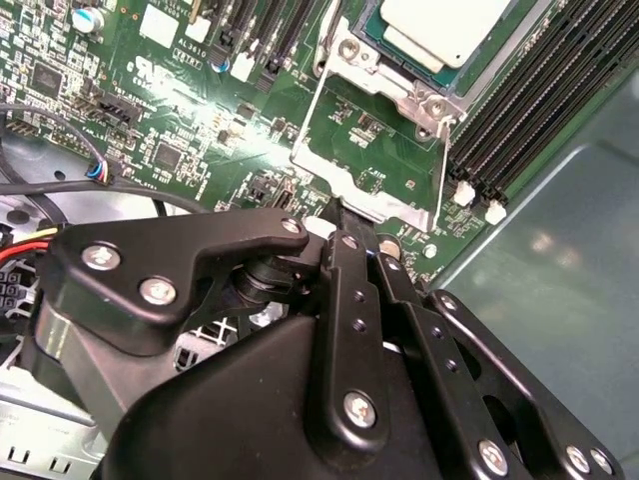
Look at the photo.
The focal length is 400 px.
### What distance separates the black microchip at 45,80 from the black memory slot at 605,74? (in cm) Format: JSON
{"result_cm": 24.6}

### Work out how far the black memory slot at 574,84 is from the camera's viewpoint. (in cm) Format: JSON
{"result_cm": 17.3}

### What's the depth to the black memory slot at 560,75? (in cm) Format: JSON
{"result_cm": 17.2}

